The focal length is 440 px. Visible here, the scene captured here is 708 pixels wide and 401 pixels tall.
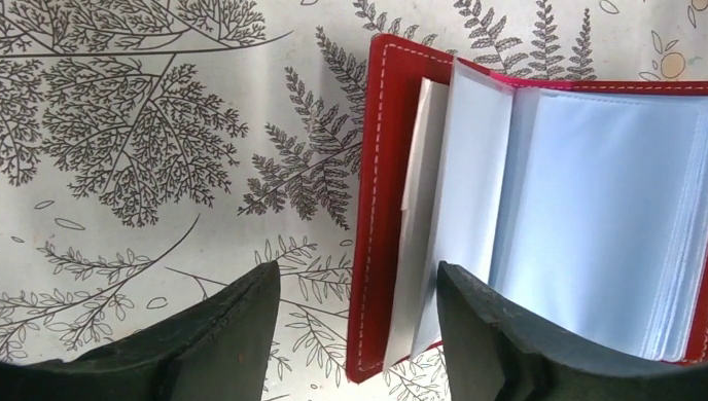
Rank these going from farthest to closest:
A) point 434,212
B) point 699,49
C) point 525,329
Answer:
point 699,49, point 434,212, point 525,329

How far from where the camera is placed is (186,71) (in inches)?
5.97

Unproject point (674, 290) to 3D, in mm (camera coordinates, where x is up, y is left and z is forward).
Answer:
(-32, -113, 150)

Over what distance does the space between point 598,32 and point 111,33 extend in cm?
18.3

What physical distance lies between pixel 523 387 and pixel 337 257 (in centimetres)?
10.6

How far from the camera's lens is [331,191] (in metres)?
0.166

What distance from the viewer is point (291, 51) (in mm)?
158

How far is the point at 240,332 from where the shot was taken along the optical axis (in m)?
0.102

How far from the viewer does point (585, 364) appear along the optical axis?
6.2cm

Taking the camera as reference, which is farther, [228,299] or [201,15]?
[201,15]

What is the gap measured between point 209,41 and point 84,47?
3.8cm

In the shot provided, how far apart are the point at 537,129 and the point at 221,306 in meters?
0.124

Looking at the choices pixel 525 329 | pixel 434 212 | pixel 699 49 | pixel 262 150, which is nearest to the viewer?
pixel 525 329

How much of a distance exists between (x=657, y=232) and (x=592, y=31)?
86 millimetres

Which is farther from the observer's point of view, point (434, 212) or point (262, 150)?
point (262, 150)

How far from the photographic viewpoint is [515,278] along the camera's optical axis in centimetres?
16.6

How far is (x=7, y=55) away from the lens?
14.1 centimetres

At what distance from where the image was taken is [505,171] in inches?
6.54

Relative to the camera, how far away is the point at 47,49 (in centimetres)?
14.3

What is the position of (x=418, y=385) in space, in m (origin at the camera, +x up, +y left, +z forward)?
(-0.078, -0.027, 0.183)

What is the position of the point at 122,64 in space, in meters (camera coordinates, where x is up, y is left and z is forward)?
(0.044, 0.075, 0.148)

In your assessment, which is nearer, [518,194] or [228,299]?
[228,299]

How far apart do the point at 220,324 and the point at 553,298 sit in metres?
0.127
